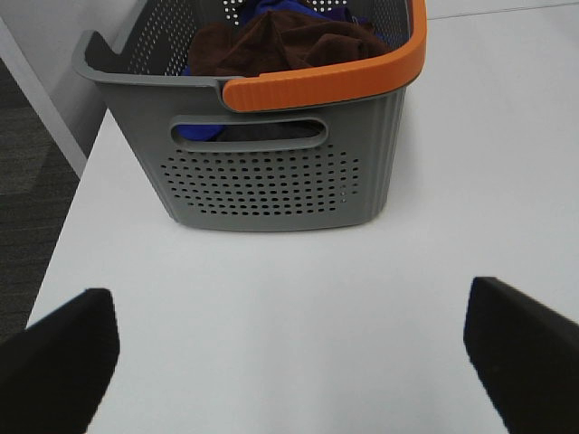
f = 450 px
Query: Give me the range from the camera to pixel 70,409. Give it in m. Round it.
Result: About 0.10 m.
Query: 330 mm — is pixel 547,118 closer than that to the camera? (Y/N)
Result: N.
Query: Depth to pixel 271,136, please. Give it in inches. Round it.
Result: About 15 in.
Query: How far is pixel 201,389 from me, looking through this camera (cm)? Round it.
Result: About 35 cm.
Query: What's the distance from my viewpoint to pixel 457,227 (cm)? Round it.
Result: About 43 cm.
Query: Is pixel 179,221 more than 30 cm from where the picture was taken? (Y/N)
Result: Y.
